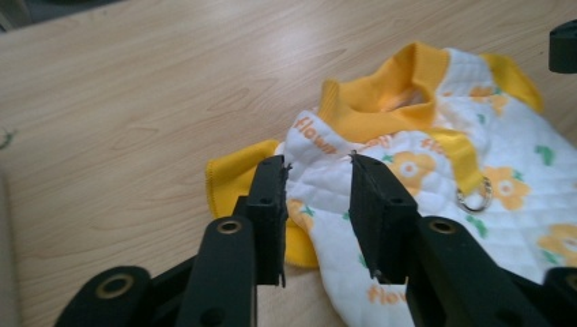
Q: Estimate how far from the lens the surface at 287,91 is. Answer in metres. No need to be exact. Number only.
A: 0.23
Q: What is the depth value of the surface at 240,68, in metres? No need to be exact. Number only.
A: 0.25
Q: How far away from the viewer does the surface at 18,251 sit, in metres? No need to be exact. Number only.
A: 0.16
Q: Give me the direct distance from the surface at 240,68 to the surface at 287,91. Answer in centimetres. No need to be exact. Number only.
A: 5
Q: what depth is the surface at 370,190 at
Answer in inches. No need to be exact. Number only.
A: 3
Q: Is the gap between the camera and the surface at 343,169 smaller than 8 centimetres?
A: no
